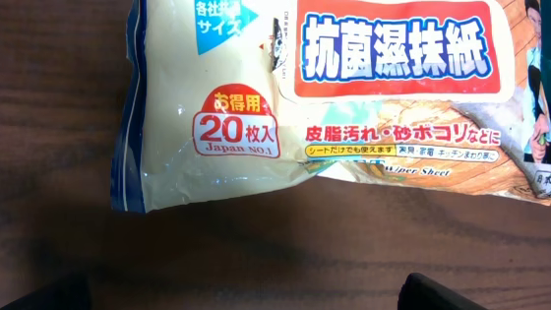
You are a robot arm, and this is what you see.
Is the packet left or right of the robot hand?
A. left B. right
B
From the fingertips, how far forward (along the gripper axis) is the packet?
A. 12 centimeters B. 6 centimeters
B
